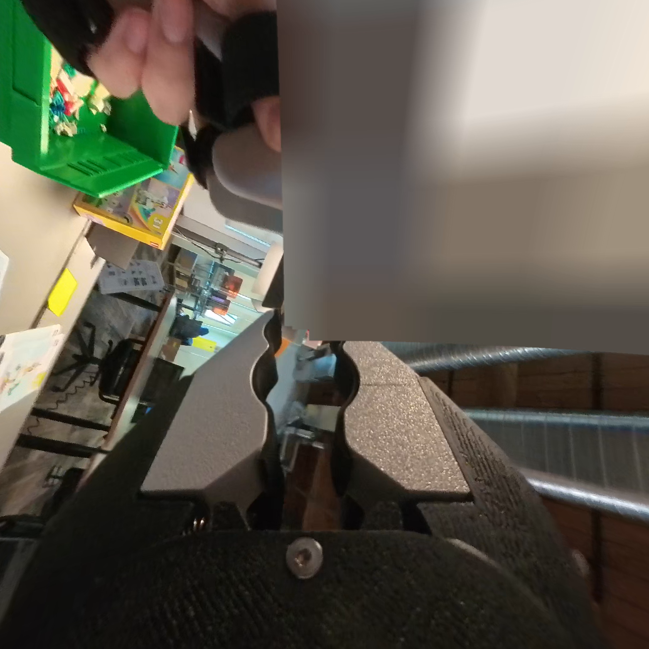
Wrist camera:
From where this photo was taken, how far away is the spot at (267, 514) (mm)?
1794 mm
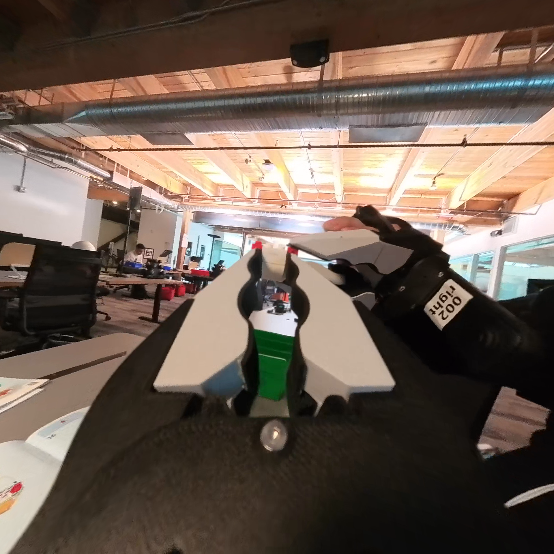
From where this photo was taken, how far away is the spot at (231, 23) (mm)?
1936 mm
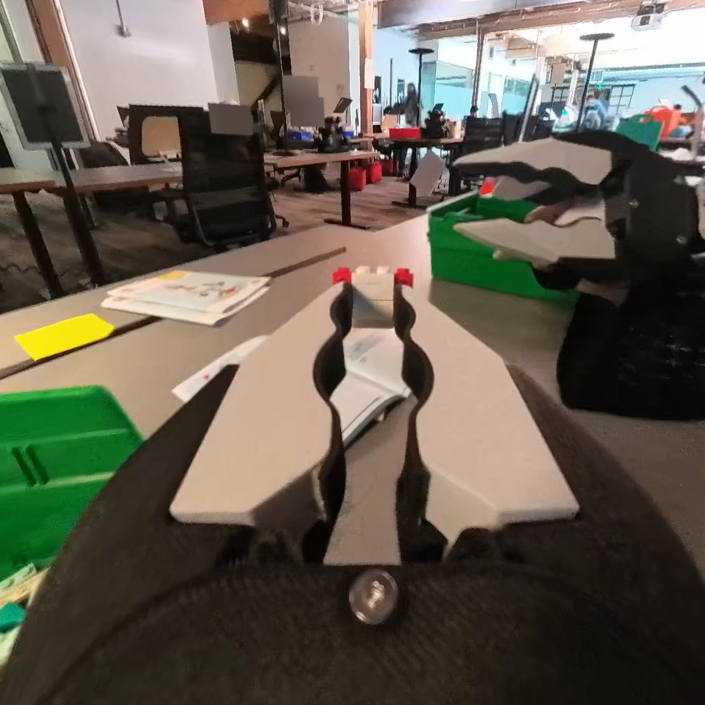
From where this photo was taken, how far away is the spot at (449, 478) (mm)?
70 mm
